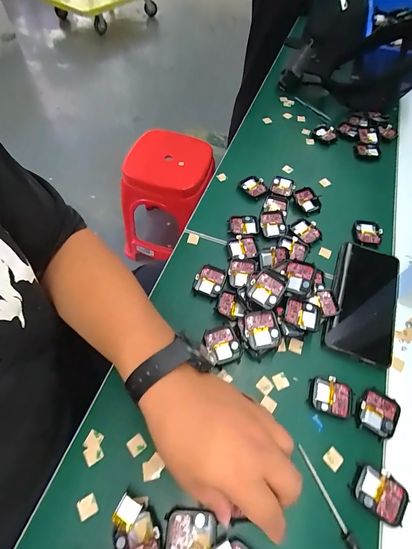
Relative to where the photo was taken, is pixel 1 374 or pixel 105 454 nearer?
pixel 1 374

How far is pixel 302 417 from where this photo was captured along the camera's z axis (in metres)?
0.317

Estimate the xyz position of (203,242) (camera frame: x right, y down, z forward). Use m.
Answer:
(-0.003, -0.048, 0.438)

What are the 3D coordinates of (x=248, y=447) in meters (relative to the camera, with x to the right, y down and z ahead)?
(0.033, 0.132, 0.226)

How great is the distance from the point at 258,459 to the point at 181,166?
899 mm

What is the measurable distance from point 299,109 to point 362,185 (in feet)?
0.695

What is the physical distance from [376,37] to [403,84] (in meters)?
0.136

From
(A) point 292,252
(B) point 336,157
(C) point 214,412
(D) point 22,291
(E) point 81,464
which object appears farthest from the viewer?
(B) point 336,157

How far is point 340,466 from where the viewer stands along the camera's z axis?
0.294 metres

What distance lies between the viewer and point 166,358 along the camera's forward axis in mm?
243

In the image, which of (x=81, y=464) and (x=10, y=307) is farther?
(x=81, y=464)

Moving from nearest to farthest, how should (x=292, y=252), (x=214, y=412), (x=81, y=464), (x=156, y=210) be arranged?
(x=214, y=412)
(x=81, y=464)
(x=292, y=252)
(x=156, y=210)

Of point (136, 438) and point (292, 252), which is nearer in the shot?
point (136, 438)

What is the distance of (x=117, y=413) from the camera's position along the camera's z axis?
30.9cm

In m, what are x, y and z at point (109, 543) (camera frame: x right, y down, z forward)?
(-0.084, 0.235, 0.259)

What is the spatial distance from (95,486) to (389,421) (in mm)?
300

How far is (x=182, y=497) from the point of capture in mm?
275

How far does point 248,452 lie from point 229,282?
8.20 inches

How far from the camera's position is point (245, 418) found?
24.3cm

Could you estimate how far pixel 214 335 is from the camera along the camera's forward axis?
1.154ft

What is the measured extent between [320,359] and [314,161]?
41.5 centimetres

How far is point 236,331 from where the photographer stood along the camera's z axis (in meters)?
0.359

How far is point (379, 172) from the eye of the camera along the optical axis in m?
0.552
